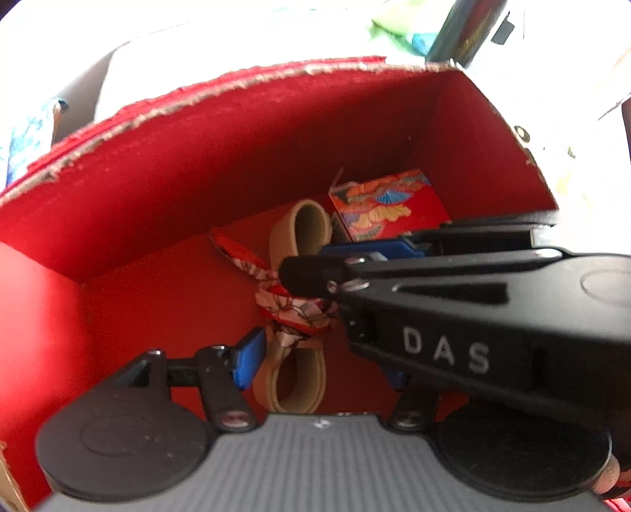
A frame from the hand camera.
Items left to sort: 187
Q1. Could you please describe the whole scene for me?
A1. A black and grey gripper with blue pads reaches into an open container with a red interior. Inside are a tan rolled item tied with patterned fabric and a small, colourfully decorated red item. The background is bright and washed out.

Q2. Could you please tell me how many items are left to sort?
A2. 187 items

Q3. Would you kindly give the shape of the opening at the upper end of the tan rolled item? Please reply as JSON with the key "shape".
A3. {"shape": "round"}

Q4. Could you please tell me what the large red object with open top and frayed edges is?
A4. An open red box

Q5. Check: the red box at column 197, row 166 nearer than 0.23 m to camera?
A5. yes

